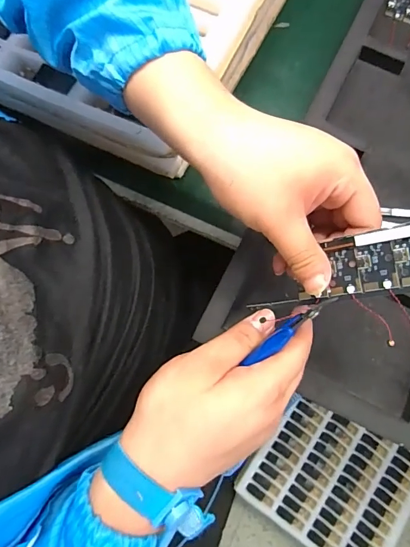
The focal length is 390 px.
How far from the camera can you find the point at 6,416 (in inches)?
8.50

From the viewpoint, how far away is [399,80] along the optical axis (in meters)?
0.390

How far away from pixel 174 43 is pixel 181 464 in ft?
0.802

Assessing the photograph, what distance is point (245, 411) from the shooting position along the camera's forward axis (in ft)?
0.784

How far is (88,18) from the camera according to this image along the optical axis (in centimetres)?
21.6

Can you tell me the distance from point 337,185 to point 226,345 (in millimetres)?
124

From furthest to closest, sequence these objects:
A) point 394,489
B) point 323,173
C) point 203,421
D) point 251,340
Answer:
point 394,489
point 251,340
point 203,421
point 323,173

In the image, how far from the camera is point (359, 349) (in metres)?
0.364

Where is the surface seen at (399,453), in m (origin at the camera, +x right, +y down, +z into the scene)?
(0.441, 0.399, 0.856)

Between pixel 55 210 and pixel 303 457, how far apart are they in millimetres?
808

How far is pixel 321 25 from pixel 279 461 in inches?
33.35

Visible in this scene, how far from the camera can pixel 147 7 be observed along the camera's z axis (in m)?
0.216

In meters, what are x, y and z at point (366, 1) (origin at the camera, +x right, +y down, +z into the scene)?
(0.179, -0.300, 0.386)

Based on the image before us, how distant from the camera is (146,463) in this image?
0.243 m

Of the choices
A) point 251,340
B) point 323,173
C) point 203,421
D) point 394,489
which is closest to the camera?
point 323,173

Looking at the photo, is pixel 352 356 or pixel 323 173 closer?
pixel 323 173

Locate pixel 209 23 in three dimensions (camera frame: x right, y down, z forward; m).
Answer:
(0.005, -0.223, 0.331)

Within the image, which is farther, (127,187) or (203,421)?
(127,187)

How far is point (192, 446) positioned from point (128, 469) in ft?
0.133

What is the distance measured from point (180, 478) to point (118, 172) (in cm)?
29.7

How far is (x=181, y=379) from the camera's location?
24.5 cm

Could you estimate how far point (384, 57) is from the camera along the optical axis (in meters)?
0.385

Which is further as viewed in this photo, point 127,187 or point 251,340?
point 127,187
